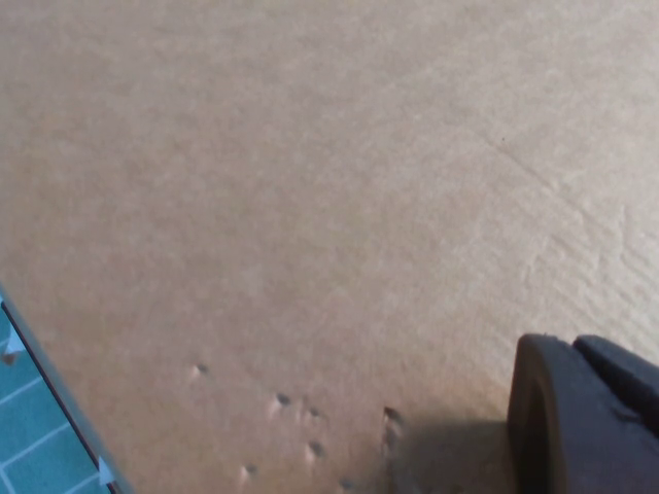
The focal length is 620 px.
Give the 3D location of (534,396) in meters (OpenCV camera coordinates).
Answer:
(0.034, 0.023, 0.102)

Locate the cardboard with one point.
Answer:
(300,422)

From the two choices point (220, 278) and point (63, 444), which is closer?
point (220, 278)

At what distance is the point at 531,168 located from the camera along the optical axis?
0.149 meters

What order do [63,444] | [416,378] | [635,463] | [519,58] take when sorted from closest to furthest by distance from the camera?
[635,463] < [416,378] < [519,58] < [63,444]

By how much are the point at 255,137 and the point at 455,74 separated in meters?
0.056

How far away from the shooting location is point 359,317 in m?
0.128

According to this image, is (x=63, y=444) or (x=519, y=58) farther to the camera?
(x=63, y=444)

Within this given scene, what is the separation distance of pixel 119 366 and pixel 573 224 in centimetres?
10.2

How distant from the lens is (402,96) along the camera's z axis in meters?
0.160

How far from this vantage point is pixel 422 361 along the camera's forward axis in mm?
123

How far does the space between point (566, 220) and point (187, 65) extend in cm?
10.2

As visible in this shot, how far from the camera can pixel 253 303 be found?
13.1 centimetres

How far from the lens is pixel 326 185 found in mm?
146

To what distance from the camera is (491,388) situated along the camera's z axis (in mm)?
121

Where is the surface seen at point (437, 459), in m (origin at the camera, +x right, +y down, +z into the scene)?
(0.021, 0.037, 0.114)

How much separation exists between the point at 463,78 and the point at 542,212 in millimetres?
44

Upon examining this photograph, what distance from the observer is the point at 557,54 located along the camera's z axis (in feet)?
0.556
